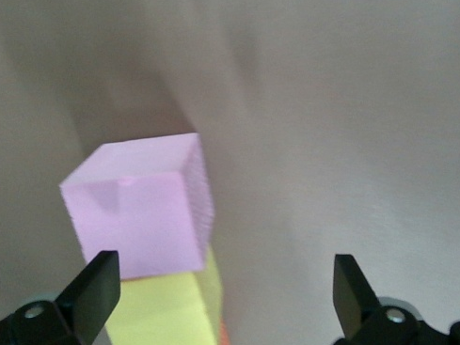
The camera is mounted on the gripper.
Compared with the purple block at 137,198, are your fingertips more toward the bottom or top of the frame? bottom
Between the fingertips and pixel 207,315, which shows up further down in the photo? pixel 207,315
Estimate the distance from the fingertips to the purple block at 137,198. 5.7 cm
